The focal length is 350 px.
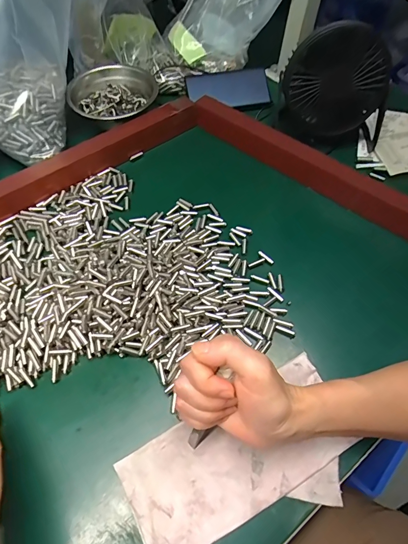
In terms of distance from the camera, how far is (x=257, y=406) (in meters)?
0.238

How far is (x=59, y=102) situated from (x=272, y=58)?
335 mm

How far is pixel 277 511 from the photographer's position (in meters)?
0.278

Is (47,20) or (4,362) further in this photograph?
(47,20)

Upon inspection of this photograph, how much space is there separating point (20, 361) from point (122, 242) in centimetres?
16.2

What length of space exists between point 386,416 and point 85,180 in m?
0.423

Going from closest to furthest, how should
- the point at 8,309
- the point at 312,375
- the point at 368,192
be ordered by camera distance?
1. the point at 312,375
2. the point at 8,309
3. the point at 368,192

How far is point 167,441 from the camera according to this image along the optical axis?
1.004 feet

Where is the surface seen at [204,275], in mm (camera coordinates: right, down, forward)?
(1, 4, 392)

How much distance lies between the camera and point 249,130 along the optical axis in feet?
1.587

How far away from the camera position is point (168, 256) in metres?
0.399

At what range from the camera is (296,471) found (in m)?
0.290

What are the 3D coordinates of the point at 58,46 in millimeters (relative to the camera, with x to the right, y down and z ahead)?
(-190, -295, 460)

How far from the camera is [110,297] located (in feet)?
1.160

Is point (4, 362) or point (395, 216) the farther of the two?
point (395, 216)

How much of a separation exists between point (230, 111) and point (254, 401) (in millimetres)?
408

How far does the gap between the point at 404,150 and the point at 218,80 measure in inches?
12.64

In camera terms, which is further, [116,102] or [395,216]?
[116,102]

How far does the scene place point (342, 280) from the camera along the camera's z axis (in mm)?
553

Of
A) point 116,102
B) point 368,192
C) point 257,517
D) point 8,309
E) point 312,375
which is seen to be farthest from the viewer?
point 116,102

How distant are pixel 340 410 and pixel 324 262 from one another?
32.9cm

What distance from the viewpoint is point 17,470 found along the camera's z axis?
29.8 cm

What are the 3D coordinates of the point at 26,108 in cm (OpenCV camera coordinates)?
(-21.6, -19.9, 42.8)
